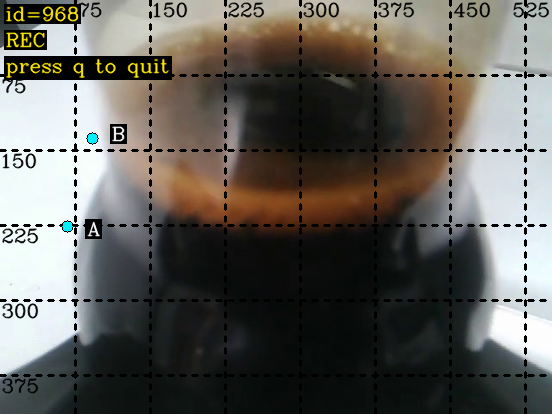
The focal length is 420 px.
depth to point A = 322 millimetres
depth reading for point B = 400 millimetres
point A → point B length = 109 millimetres
